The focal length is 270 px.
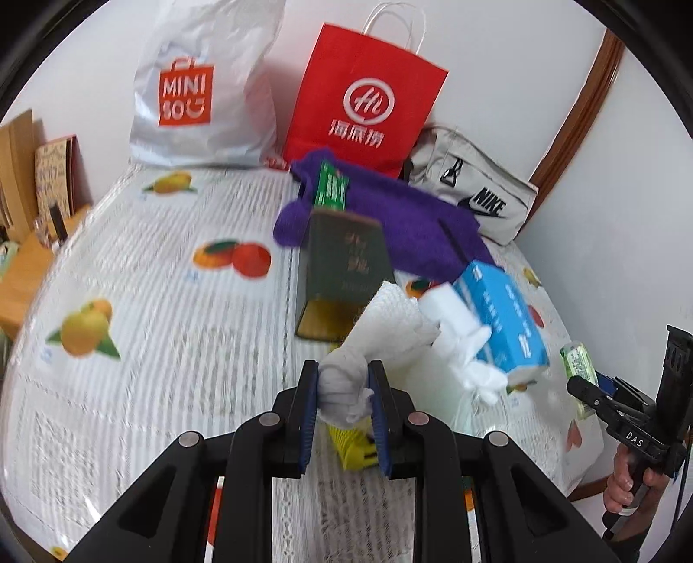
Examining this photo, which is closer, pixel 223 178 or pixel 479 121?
pixel 223 178

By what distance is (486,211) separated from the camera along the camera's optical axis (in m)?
0.488

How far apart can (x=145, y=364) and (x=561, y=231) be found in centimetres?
93.6

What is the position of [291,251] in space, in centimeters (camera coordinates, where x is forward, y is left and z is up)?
(29.5, 5.7, 5.6)

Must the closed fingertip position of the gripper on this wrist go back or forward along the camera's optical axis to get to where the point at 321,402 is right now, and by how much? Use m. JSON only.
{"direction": "back", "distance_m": 0.024}

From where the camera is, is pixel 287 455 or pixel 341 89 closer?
pixel 287 455

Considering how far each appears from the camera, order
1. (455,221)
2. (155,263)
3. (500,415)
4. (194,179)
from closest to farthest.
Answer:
(155,263)
(500,415)
(194,179)
(455,221)

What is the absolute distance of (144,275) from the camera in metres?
0.208

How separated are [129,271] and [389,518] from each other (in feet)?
1.059

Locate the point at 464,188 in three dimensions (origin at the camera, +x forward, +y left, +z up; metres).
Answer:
(0.460, -0.244, 0.226)

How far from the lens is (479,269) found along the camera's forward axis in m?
0.312

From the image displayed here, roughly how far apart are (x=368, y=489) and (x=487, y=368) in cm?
16.5

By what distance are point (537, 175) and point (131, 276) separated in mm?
976

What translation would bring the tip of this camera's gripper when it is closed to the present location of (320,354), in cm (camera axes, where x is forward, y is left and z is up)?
(9.9, 1.9, -1.2)

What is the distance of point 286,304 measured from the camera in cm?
24.9

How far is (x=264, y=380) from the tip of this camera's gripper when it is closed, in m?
0.094

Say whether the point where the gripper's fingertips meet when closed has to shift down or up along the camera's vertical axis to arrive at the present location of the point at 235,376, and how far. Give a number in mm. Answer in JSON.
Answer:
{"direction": "down", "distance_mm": 24}

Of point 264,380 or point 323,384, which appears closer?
point 323,384

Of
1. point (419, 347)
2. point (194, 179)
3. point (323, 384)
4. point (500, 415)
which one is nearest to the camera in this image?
point (323, 384)

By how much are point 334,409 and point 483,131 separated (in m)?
0.723

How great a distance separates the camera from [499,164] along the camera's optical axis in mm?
445

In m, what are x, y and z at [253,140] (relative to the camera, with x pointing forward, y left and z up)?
(0.338, 0.137, 0.246)

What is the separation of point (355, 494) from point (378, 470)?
28 millimetres

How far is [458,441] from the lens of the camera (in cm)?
6.9

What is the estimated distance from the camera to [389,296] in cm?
14.6

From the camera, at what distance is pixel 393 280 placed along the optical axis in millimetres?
225

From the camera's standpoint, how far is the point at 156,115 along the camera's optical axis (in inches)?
9.29
